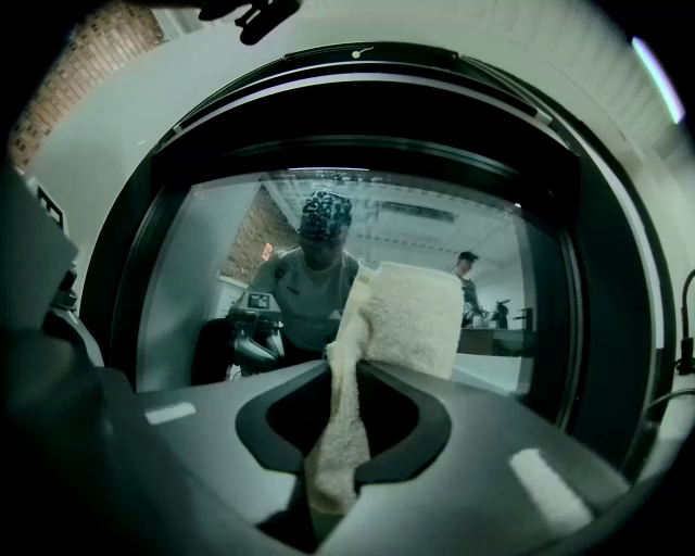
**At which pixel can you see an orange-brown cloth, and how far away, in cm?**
This photo doesn't show any orange-brown cloth.

